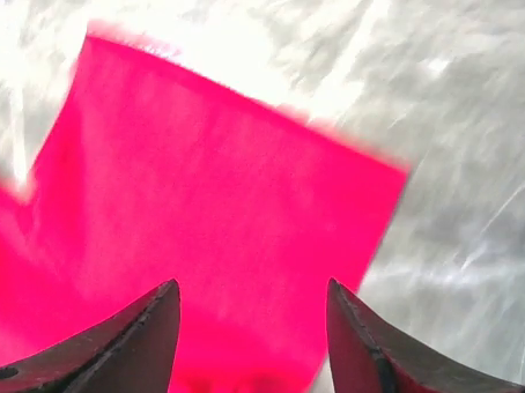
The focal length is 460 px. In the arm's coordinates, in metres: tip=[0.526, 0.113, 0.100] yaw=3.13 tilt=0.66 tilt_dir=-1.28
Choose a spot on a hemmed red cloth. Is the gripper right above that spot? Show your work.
Hemmed red cloth: pixel (169, 177)
Spot straight below the gripper: (295, 233)
Error right in the picture ≈ -0.065 m
Error up in the picture ≈ 0.027 m
Picture right, in the arm's axes = (cos(yaw), sin(yaw)) = (cos(3.13), sin(3.13)) = (-1.000, 0.012)
Picture up, in the arm's axes = (-sin(yaw), cos(yaw)) = (-0.012, -1.000)
Move = error right × picture right + error up × picture up = -0.065 × (-1.000, 0.012) + 0.027 × (-0.012, -1.000) = (0.065, -0.028) m
Target = tip + move = (0.526, 0.113) + (0.065, -0.028) = (0.591, 0.085) m
Distance to move = √(0.065² + (-0.028)²) = 0.071 m
Lined up (within 0.02 m)? 0.071 ≥ 0.02, so no
